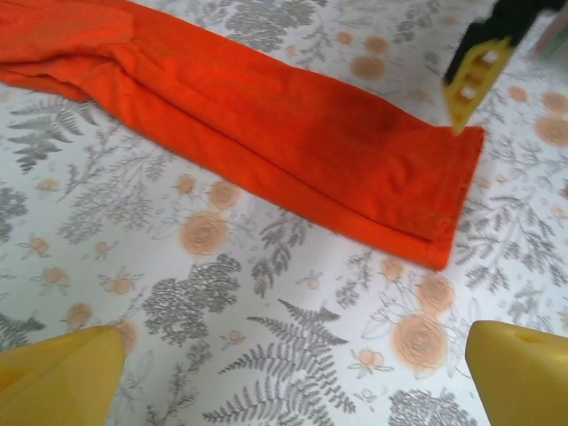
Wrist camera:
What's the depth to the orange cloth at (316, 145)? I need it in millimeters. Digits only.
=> 325
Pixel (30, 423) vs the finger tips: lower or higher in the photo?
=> lower
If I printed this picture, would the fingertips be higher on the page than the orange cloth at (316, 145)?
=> no
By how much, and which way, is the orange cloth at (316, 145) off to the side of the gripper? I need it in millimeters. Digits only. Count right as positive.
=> 25
